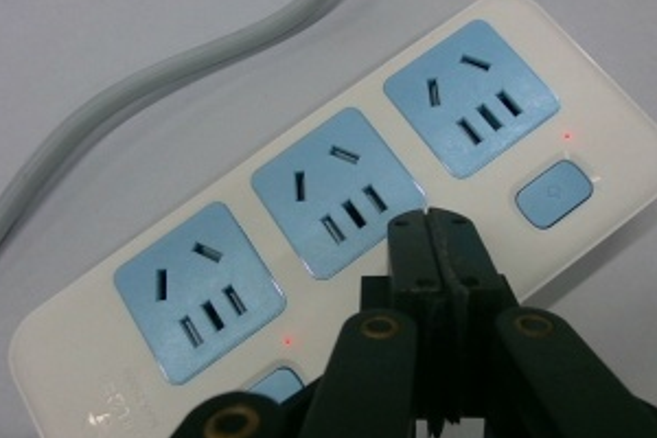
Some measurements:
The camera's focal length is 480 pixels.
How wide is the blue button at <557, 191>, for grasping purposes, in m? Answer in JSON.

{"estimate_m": 0.012}

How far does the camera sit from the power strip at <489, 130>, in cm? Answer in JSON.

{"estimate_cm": 12.1}

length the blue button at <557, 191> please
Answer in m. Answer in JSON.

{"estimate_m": 0.018}

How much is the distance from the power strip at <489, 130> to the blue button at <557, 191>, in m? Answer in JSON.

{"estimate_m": 0.023}

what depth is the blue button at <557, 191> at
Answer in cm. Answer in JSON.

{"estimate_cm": 11.5}

